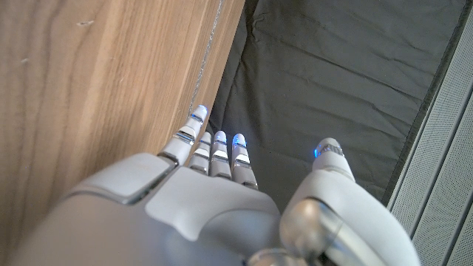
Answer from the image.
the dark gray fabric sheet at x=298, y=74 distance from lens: 64.0cm
